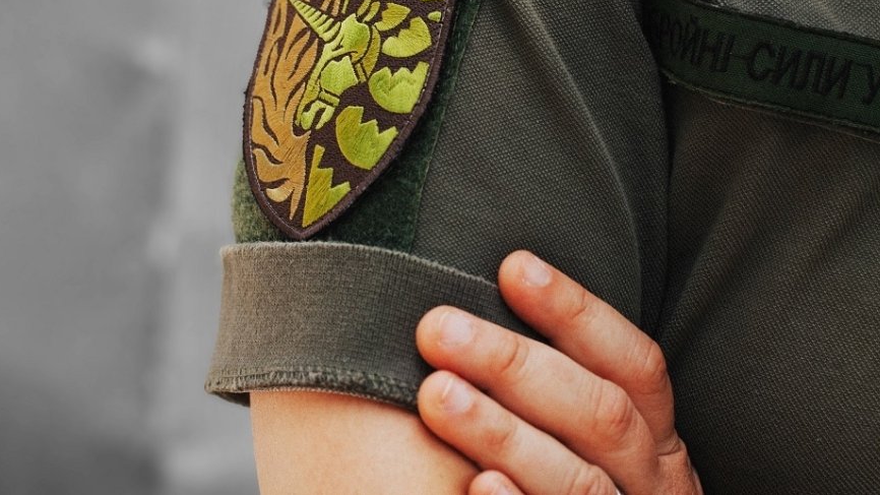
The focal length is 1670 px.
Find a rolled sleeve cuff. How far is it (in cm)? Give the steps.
Position in the image: (334, 318)
Edge pixels: (218, 328), (503, 305)
Span in the image = sqrt((503 - 218)**2 + (328 - 305)**2) = 286 px
True span ~ 8.8 cm
Distance = focal length * true span / span in the image = 1670 * 8.8 / 286 = 51.4 cm
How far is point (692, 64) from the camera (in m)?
0.54
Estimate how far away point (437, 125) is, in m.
0.52
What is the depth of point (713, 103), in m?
0.55
